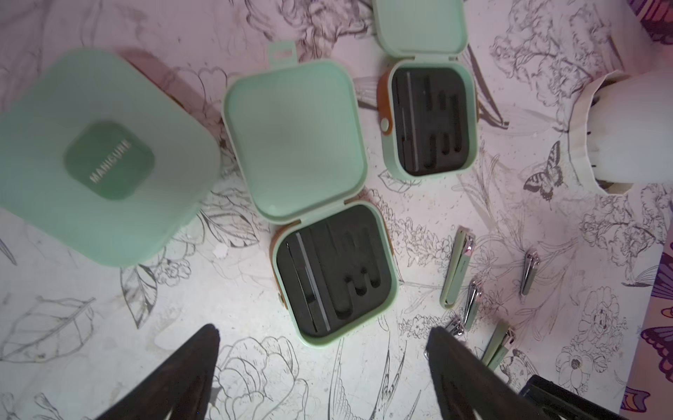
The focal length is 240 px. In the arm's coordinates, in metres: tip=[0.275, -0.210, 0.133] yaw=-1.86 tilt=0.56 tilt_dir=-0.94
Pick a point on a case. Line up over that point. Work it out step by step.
Case: pixel (288, 108)
Going straight down, the gripper lands at: (280, 267)
Error right in the image: about 0.006 m
Error up in the image: about 0.118 m
Image right, in the arm's axes = (cos(yaw), sin(yaw)) = (cos(-1.86), sin(-1.86)) = (-0.285, -0.958)
Image up, in the arm's axes = (-sin(yaw), cos(yaw)) = (0.958, -0.285)
Move = error right * image right + error up * image up = 0.006 * (-0.285, -0.958) + 0.118 * (0.958, -0.285) = (0.111, -0.039) m
Target = tip + move = (0.275, -0.210) + (0.111, -0.039) = (0.386, -0.249) m
Distance to move = sqrt(0.111^2 + (-0.039)^2) = 0.118 m
Lined up already (within 0.02 m)? 0.118 >= 0.02, so no
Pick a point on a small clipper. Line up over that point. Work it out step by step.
Small clipper: pixel (463, 245)
Going straight down, the gripper lands at: (280, 267)
Error right in the image: about 0.213 m
Error up in the image: about 0.000 m
Image right, in the arm's axes = (cos(yaw), sin(yaw)) = (cos(-1.86), sin(-1.86)) = (-0.285, -0.958)
Image up, in the arm's axes = (-sin(yaw), cos(yaw)) = (0.958, -0.285)
Move = error right * image right + error up * image up = 0.213 * (-0.285, -0.958) + 0.000 * (0.958, -0.285) = (-0.061, -0.204) m
Target = tip + move = (0.275, -0.210) + (-0.061, -0.204) = (0.214, -0.414) m
Distance to move = sqrt((-0.061)^2 + (-0.204)^2) = 0.213 m
Lined up already (within 0.02 m)? 0.213 >= 0.02, so no
